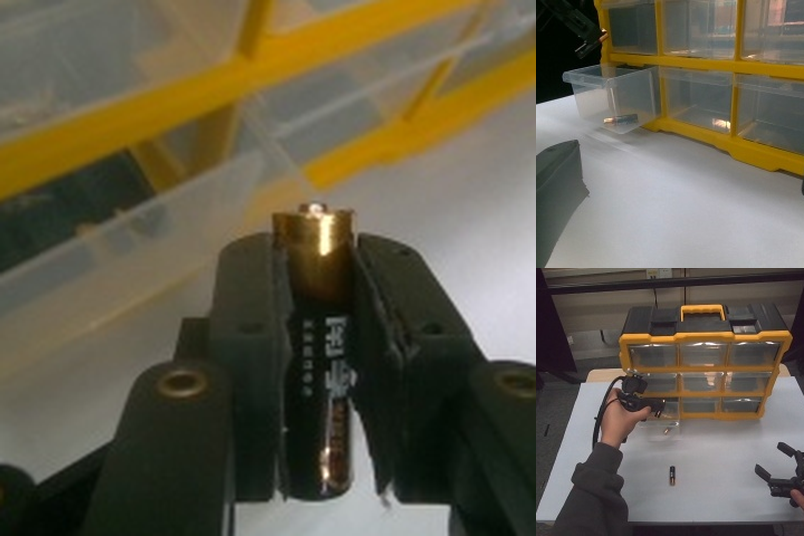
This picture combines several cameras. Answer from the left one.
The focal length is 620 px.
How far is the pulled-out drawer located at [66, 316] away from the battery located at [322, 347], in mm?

around 126 millimetres

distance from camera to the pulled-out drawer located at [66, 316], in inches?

around 8 inches

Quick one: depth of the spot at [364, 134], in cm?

around 29 centimetres

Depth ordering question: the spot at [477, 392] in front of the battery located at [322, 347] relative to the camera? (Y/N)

Y

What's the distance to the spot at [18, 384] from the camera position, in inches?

around 9 inches

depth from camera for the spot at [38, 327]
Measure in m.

around 0.19 metres

